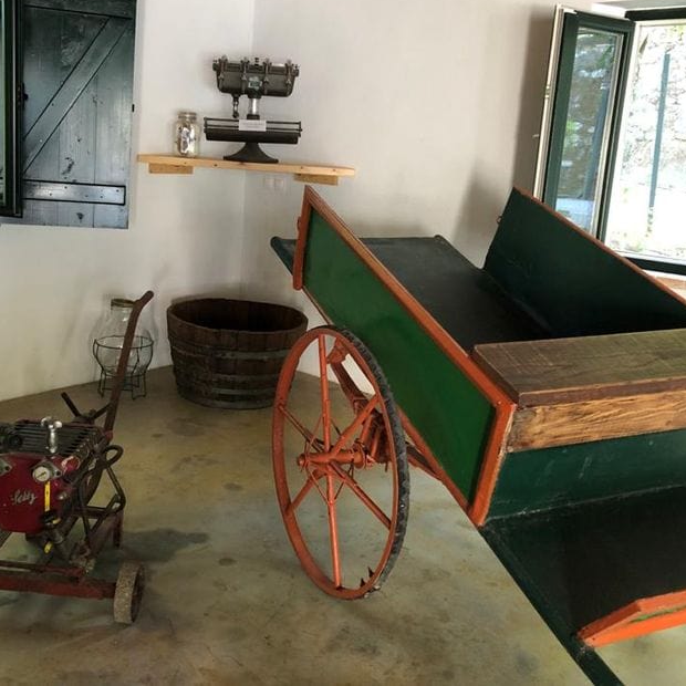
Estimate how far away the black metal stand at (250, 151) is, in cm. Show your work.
Endpoints: (223, 158), (278, 160)
Actual size: about 29.1 cm
Size in the image = sqrt((278 - 223)^2 + (160 - 158)^2) = 55 px
Focal length: about 720 px
Distance = focal length * actual size / size in the image = 720 * 29.1 / 55 = 380.9 cm
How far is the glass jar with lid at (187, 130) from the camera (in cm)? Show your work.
Endpoints: (188, 110), (186, 157)
Actual size: about 25.3 cm
Size in the image = sqrt((188 - 186)^2 + (157 - 110)^2) = 47 px
Distance = focal length * actual size / size in the image = 720 * 25.3 / 47 = 387.6 cm
